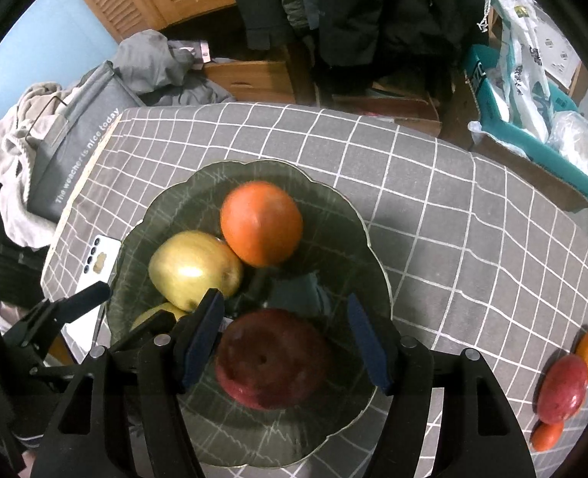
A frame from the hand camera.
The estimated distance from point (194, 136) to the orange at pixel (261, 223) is 7.6in.
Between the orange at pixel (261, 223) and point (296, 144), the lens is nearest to the orange at pixel (261, 223).
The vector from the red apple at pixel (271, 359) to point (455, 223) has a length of 6.5in.
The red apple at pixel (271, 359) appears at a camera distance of 4.6in.
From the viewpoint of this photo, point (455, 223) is 6.2in away.
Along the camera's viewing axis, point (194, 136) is 10.4in out.
